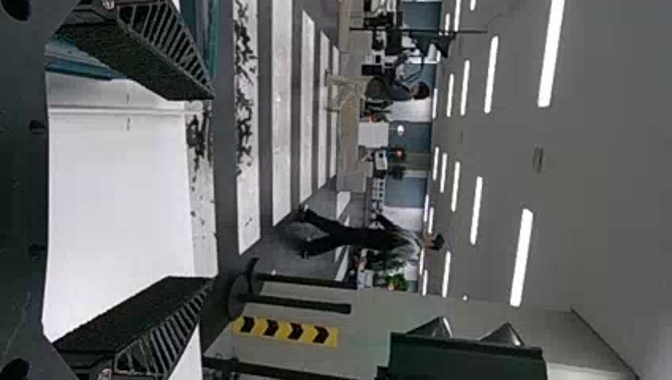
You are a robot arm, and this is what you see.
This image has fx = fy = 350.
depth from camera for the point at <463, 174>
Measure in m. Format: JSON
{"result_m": 7.82}
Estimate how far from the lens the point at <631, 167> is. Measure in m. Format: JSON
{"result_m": 2.29}
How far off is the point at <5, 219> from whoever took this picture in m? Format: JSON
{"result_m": 0.12}
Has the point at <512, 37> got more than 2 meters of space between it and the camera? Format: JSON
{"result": true}
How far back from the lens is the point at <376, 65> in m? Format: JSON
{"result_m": 8.77}
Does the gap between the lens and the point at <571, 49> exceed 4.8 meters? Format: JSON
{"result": false}
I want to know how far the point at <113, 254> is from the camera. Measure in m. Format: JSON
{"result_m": 0.49}
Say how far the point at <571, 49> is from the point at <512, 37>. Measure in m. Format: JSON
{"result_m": 1.98}
